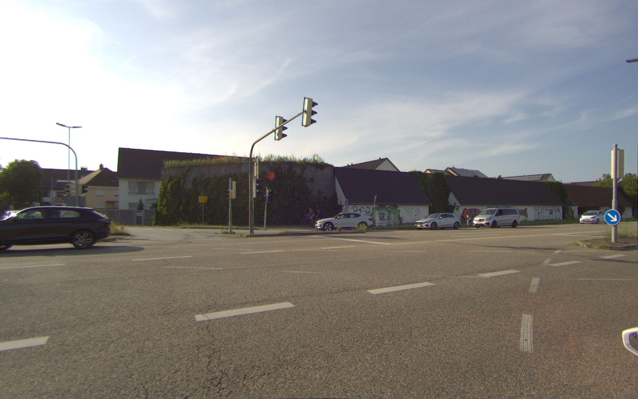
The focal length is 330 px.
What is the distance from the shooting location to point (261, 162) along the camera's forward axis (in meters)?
33.1

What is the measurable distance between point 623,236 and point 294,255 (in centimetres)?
1419

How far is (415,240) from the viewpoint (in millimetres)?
13582

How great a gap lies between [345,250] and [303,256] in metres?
1.74

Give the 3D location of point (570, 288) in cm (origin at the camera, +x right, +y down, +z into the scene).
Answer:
(450, 149, 591)

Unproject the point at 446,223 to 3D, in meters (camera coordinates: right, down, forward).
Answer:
(10.93, 1.81, 28.53)

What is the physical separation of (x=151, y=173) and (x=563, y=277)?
46007mm

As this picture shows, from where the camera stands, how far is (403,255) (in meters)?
9.36

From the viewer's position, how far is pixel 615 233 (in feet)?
48.7

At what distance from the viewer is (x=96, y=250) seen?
34.7 ft

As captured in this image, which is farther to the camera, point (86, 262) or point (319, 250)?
point (319, 250)

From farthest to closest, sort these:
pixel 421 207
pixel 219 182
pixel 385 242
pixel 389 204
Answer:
1. pixel 421 207
2. pixel 389 204
3. pixel 219 182
4. pixel 385 242

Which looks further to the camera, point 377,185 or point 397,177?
point 397,177

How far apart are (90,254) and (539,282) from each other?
1157 centimetres

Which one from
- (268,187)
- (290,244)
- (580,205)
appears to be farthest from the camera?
(580,205)

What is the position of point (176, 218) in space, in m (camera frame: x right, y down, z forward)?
(-15.46, 1.67, 35.05)

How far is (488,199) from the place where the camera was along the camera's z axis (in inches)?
1844

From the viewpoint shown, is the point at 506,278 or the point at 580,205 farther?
the point at 580,205

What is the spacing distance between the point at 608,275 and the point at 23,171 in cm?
7775

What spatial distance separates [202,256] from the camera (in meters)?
9.19

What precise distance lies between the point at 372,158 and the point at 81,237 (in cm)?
5170

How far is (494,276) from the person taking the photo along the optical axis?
6.71m

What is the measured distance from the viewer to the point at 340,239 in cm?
1485
